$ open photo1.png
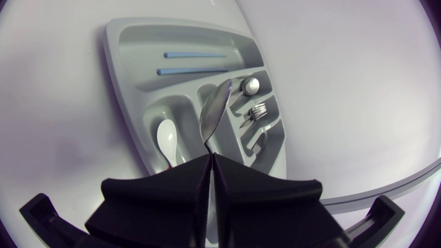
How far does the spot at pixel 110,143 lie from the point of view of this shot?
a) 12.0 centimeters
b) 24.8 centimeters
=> a
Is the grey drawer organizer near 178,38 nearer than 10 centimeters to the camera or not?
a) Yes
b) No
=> b
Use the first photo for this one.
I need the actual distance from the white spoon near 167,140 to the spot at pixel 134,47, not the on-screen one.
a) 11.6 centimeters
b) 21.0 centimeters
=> a
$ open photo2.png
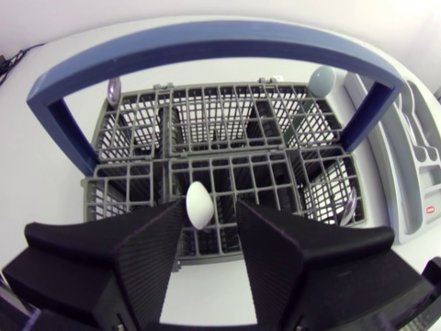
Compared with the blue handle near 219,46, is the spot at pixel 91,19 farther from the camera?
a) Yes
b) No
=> a
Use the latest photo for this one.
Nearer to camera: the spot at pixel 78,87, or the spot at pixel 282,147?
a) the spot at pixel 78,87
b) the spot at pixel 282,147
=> a
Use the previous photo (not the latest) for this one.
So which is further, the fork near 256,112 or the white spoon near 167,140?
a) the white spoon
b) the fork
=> b
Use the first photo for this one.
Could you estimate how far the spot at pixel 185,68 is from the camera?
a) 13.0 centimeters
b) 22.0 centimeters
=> b
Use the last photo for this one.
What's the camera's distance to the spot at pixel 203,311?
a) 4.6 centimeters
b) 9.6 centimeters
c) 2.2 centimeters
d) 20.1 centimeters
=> d
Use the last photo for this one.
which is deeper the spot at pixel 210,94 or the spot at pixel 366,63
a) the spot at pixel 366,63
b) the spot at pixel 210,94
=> b
